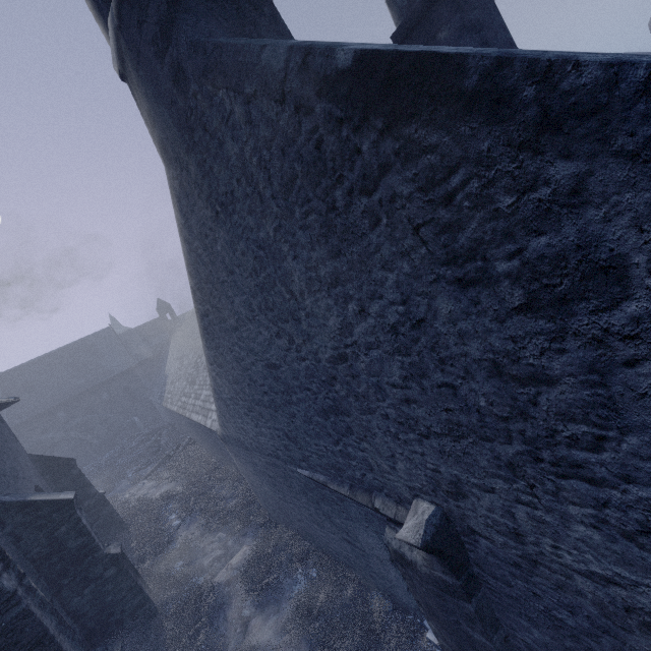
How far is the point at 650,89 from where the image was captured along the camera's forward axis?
43.0 inches

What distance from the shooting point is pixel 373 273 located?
2.45 metres

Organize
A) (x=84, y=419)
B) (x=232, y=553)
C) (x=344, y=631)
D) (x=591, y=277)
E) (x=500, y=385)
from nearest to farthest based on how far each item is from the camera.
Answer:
(x=591, y=277) < (x=500, y=385) < (x=344, y=631) < (x=232, y=553) < (x=84, y=419)

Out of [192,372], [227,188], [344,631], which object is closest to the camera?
[227,188]

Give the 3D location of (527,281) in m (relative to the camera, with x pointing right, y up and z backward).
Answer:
(1.00, 0.22, -1.62)

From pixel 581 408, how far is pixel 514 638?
11.3 feet

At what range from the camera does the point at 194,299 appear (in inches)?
240

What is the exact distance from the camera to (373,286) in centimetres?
252

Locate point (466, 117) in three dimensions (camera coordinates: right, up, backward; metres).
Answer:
(0.65, 0.95, -1.49)

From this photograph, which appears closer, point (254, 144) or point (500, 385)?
point (500, 385)

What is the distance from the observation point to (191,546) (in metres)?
10.8

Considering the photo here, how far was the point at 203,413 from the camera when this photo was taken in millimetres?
14000

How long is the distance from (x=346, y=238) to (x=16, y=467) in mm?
14616

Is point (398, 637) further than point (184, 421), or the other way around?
point (184, 421)

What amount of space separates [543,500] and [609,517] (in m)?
0.38

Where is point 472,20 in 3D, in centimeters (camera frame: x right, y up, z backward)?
(274, 567, -606)

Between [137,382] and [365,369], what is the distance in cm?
4536

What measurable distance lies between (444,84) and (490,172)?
477 mm

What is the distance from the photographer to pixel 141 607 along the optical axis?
8.51 m

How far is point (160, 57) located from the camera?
11.0 feet

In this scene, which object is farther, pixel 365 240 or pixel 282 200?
pixel 282 200

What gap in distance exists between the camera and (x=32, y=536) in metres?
7.60

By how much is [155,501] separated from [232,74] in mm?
17441
